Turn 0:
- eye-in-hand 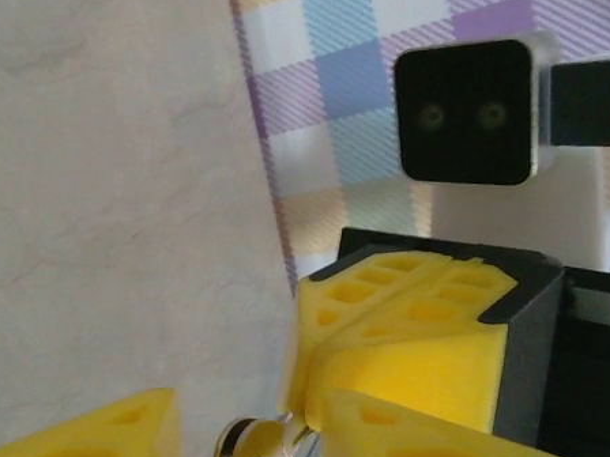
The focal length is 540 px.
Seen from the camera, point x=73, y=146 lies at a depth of 34.7 cm.
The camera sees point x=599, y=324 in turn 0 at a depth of 15.3 cm.
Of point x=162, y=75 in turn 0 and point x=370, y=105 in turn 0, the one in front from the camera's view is point x=162, y=75 in turn 0.
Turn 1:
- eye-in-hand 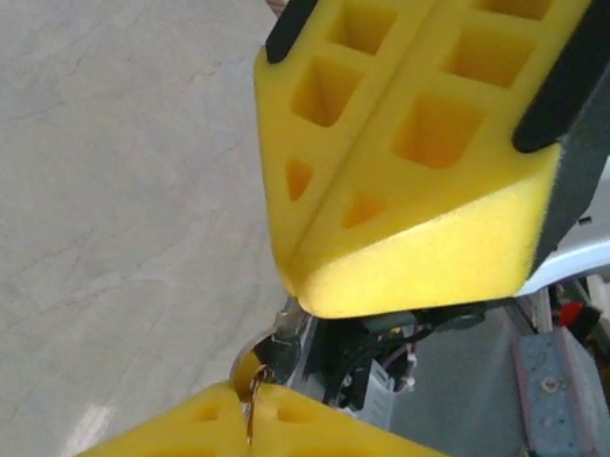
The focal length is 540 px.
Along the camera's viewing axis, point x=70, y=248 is 30.1 cm out.
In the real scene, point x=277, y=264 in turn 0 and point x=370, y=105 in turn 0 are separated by 24.4 cm, point to point.
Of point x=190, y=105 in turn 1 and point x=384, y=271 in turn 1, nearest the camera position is point x=384, y=271 in turn 1.
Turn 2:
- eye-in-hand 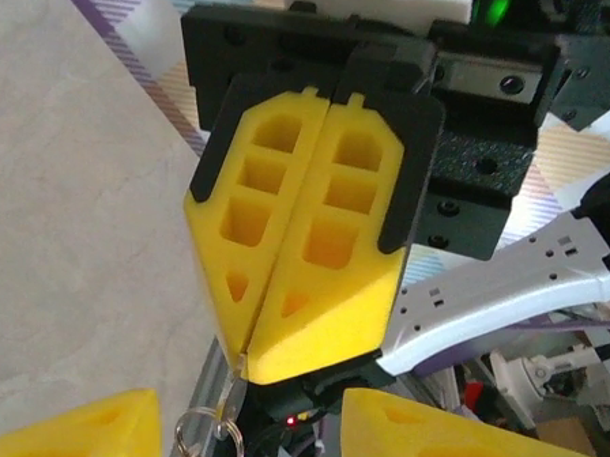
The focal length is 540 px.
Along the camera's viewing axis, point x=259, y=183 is 12.5 cm out.
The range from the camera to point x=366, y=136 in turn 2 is 12.3 cm.
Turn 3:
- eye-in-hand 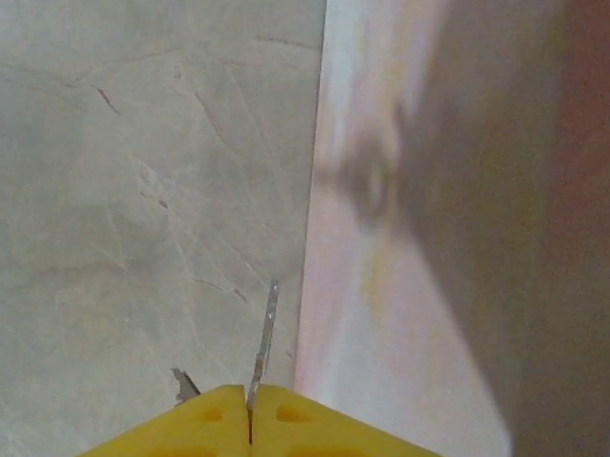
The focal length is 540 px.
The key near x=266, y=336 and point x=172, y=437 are 7.2 cm apart.
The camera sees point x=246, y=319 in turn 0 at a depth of 56.2 cm.
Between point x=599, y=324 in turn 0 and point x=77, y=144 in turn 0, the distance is 31.8 cm.
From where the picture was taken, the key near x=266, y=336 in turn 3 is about 14.4 cm away.
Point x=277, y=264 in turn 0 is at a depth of 66.6 cm.
